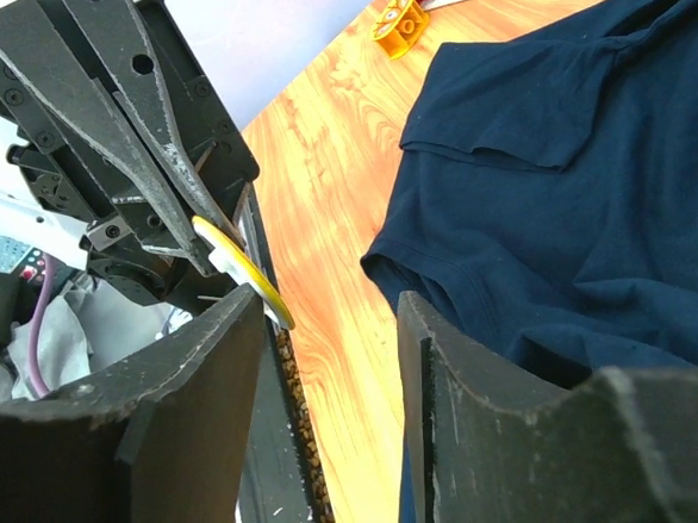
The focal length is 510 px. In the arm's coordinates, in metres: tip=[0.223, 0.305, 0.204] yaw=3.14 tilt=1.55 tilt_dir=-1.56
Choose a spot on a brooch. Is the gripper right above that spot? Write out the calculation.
Brooch: pixel (238, 266)
Spot straight below the gripper: (558, 446)
Gap right in the picture ≈ -0.022 m
Gap up in the picture ≈ 0.010 m
Picture right, in the arm's axes = (cos(yaw), sin(yaw)) = (cos(3.14), sin(3.14)) = (-1.000, 0.002)
Picture up, in the arm's axes = (-sin(yaw), cos(yaw)) = (-0.002, -1.000)
Move = gap right × picture right + gap up × picture up = -0.022 × (-1.000, 0.002) + 0.010 × (-0.002, -1.000) = (0.022, -0.010) m
New position = tip + move = (0.223, 0.305) + (0.022, -0.010) = (0.245, 0.295) m
Length of the move = √(0.022² + (-0.010)²) = 0.024 m
Lined up (within 0.02 m)? 0.024 ≥ 0.02, so no
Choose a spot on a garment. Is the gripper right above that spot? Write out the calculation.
Garment: pixel (660, 190)
Spot straight below the gripper: (558, 446)
Gap right in the picture ≈ 0.095 m
Gap up in the picture ≈ 0.121 m
Picture right, in the arm's axes = (cos(yaw), sin(yaw)) = (cos(3.14), sin(3.14)) = (-1.000, 0.002)
Picture up, in the arm's axes = (-sin(yaw), cos(yaw)) = (-0.002, -1.000)
Move = gap right × picture right + gap up × picture up = 0.095 × (-1.000, 0.002) + 0.121 × (-0.002, -1.000) = (-0.095, -0.121) m
New position = tip + move = (0.223, 0.305) + (-0.095, -0.121) = (0.128, 0.184) m
Length of the move = √((-0.095)² + (-0.121)²) = 0.154 m
Lined up (within 0.02 m)? 0.154 ≥ 0.02, so no
